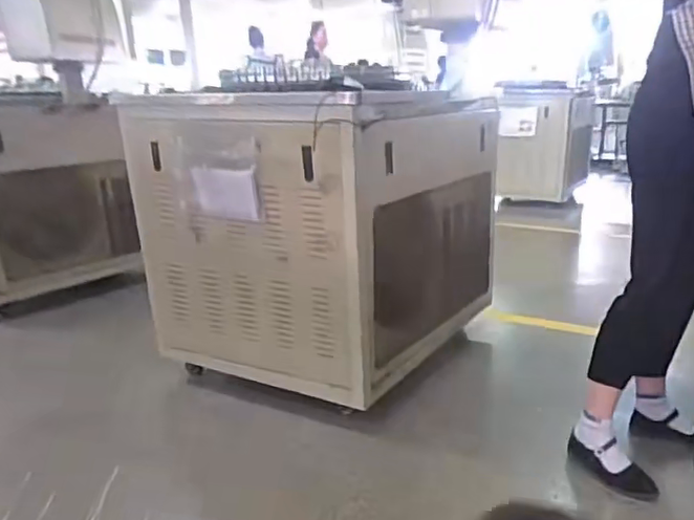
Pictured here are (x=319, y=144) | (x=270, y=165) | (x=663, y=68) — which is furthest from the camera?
(x=270, y=165)

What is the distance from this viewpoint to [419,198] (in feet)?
5.607

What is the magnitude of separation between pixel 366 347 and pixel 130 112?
0.872m

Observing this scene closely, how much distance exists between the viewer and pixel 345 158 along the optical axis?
143.9 centimetres

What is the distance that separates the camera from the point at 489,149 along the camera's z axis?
2.000 metres

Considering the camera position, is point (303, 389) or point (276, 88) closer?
point (276, 88)

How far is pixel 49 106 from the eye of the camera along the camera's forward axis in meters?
2.352

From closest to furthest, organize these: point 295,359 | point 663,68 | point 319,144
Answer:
1. point 663,68
2. point 319,144
3. point 295,359

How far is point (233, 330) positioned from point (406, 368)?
1.728ft

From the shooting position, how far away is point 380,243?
157.5cm

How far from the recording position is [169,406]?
167.8 cm

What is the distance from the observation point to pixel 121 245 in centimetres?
281.1

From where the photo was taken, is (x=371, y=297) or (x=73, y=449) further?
(x=371, y=297)

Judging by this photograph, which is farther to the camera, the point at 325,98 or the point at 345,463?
the point at 345,463

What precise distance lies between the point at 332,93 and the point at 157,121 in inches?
21.04

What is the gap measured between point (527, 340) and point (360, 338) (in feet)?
4.987

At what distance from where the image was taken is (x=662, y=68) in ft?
3.981

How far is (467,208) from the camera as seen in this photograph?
1.979 m

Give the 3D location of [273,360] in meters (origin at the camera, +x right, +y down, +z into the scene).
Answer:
(-0.210, 0.301, 1.783)

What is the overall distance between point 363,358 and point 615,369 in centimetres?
64.3

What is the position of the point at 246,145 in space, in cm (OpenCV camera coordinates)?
(-23.5, -27.5, 151.5)

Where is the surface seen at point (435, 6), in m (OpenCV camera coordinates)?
(0.220, -0.602, 1.452)

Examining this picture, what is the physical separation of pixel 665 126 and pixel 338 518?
3.693 ft
